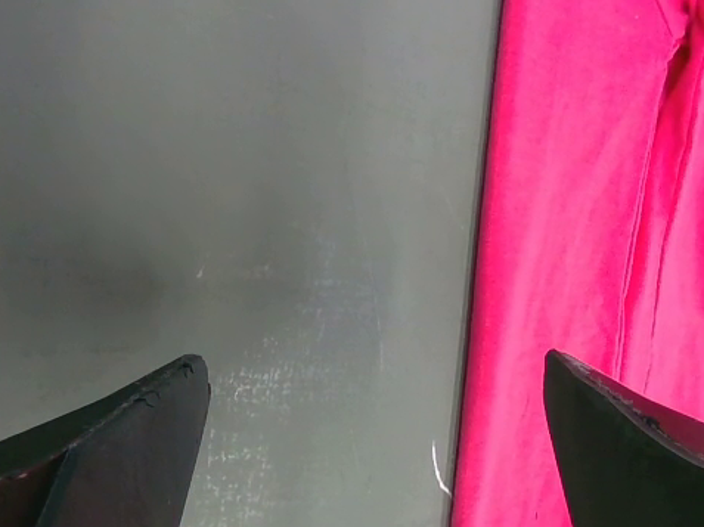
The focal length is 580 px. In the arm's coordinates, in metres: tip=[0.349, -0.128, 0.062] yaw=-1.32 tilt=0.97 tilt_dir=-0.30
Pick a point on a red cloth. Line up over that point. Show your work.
Red cloth: at (638, 42)
Going straight down, the gripper lands at: (288, 343)
Gap right in the picture ≈ 0.172 m
Gap up in the picture ≈ 0.122 m
Picture right, in the arm's axes = (cos(yaw), sin(yaw)) = (cos(-1.32), sin(-1.32)) = (0.248, -0.969)
Picture up, in the arm's axes = (-sin(yaw), cos(yaw)) = (0.969, 0.248)
Move = gap right × picture right + gap up × picture up = 0.172 × (0.248, -0.969) + 0.122 × (0.969, 0.248) = (0.161, -0.136) m
New position = tip + move = (0.349, -0.128) + (0.161, -0.136) = (0.510, -0.264) m
Distance to move = √(0.161² + (-0.136)²) = 0.211 m
Lined up before the move (within 0.02 m)? 0.211 ≥ 0.02, so no
